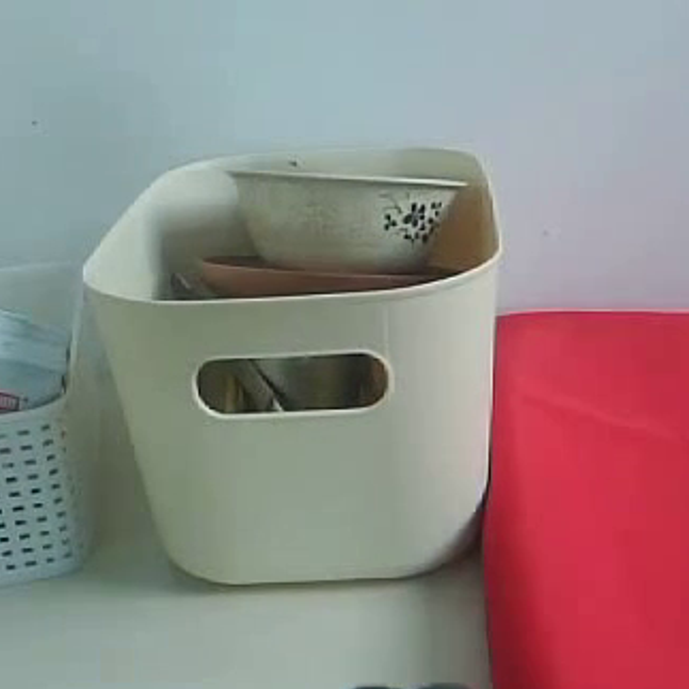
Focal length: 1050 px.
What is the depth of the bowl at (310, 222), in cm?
54.1
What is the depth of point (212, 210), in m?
0.592
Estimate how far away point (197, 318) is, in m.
0.404
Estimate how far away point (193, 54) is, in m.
0.609
